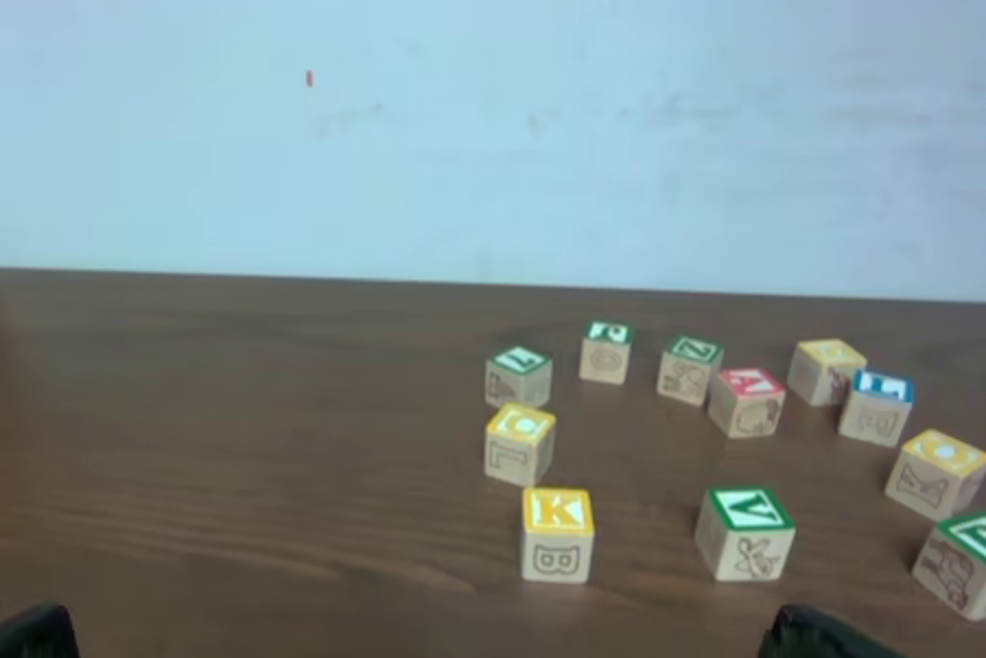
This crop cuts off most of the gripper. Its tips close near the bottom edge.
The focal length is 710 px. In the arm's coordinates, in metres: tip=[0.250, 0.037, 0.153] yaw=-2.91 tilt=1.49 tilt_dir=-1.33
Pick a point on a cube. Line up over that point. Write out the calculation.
Cube: at (980, 565)
Spot straight below the gripper: below the image
Offset right in the image ≈ 0.230 m
Offset up in the image ≈ 0.149 m
Image right, in the arm's axes = (cos(yaw), sin(yaw)) = (cos(-2.91), sin(-2.91)) = (-0.973, -0.230)
Image up, in the arm's axes = (-sin(yaw), cos(yaw)) = (0.230, -0.973)
Move = offset right × image right + offset up × image up = 0.230 × (-0.973, -0.230) + 0.149 × (0.230, -0.973) = (-0.190, -0.198) m
New position = tip + move = (0.250, 0.037) + (-0.190, -0.198) = (0.060, -0.161) m
Distance to move = √((-0.190)² + (-0.198)²) = 0.274 m
Lined up already (within 0.02 m)? 0.274 ≥ 0.02, so no
